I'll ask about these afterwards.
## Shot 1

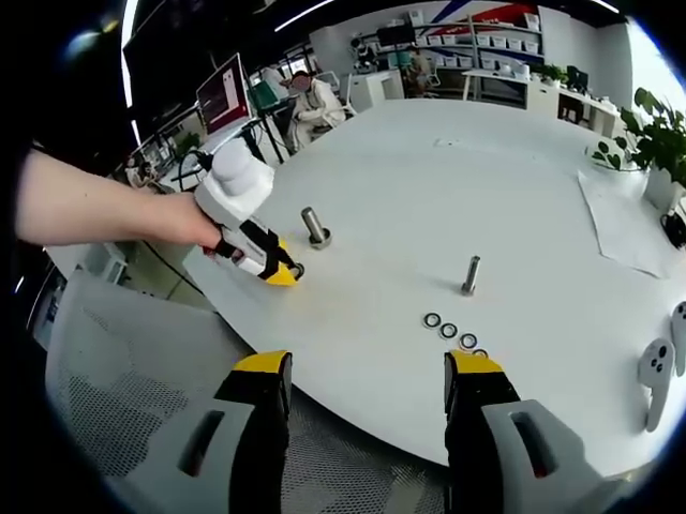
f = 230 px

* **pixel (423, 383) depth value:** 19.1 cm.
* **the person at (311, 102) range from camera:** 204.8 cm.
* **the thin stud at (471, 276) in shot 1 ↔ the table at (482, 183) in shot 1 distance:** 24.3 cm.
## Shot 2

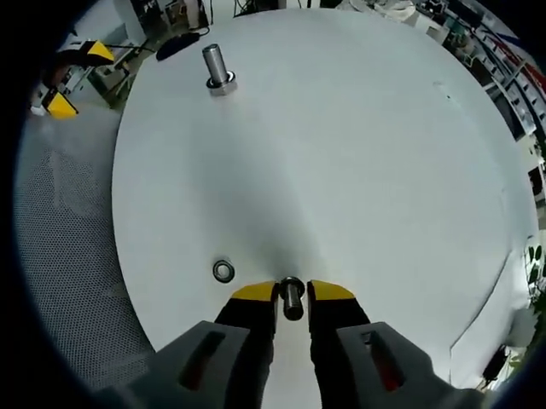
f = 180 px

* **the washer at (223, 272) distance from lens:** 13.4 cm.
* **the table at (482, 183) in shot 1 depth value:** 36.5 cm.
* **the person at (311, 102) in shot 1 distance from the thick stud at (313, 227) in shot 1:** 242.3 cm.
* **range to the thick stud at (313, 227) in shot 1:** 32.8 cm.
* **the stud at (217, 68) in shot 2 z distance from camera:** 14.8 cm.
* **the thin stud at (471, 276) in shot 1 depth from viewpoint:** 21.8 cm.
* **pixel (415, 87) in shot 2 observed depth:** 19.7 cm.
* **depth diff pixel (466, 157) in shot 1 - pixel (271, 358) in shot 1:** 34.0 cm.
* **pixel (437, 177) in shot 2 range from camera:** 15.5 cm.
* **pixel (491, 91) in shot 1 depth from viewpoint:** 329.4 cm.
